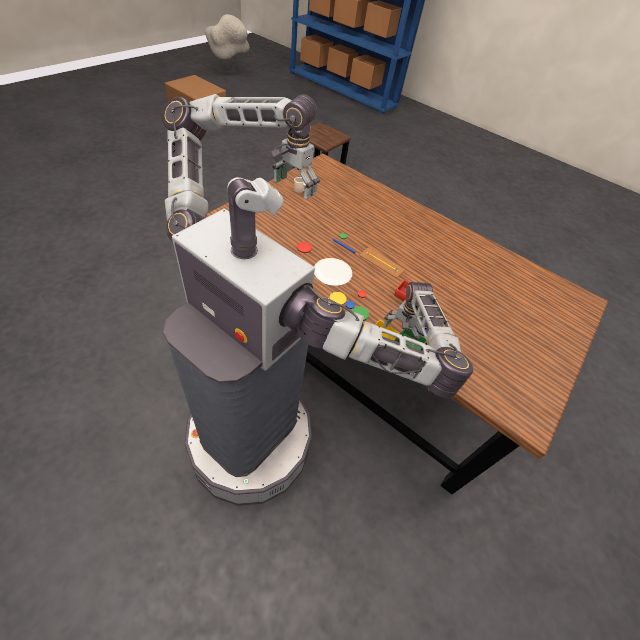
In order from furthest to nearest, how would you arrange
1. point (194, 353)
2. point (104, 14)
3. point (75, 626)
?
point (104, 14) → point (75, 626) → point (194, 353)

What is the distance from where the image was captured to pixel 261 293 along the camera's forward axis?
0.902m

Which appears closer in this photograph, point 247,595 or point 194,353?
point 194,353

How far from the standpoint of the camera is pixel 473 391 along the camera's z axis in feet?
4.738

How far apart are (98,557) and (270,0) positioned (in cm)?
712.5

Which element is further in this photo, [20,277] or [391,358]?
[20,277]

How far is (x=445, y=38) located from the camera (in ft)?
15.103

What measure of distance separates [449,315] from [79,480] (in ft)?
6.216

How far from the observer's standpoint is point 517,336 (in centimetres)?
164.4

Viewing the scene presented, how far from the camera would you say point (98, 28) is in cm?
480.9

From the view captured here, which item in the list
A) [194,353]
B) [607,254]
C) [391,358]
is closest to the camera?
[391,358]

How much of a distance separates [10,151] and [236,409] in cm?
383.0

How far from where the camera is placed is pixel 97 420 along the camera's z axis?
79.37 inches

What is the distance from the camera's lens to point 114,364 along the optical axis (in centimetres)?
223.1

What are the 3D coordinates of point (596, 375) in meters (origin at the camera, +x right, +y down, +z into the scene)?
(1.866, 0.375, 2.581)

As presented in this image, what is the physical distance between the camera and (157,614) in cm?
155.2

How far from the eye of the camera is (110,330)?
2374 millimetres

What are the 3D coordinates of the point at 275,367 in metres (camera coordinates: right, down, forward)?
(-0.139, 0.148, 1.193)

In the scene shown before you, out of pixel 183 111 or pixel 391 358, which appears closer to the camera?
pixel 391 358

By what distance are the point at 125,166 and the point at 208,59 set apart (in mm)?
2891

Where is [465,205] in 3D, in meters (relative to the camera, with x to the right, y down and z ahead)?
(1.415, -1.114, 3.720)

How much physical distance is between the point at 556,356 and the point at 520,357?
0.166m

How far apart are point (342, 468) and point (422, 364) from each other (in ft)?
4.088
